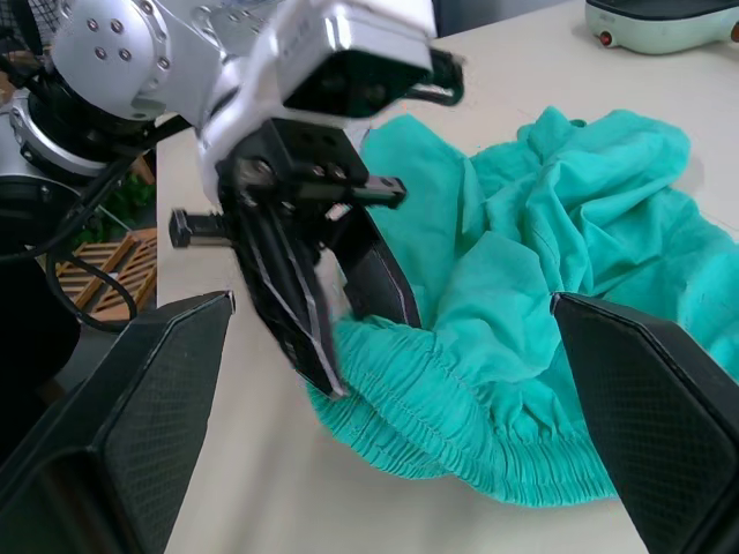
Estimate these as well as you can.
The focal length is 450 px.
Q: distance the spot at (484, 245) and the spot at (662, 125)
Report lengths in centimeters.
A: 18.3 cm.
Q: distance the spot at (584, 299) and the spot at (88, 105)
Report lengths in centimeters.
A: 23.7 cm.
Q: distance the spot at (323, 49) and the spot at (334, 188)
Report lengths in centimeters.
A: 4.9 cm.
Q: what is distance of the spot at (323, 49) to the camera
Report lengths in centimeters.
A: 12.4 cm.
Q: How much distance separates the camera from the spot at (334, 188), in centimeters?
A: 16.1 cm.
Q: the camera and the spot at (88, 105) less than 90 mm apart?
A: No.
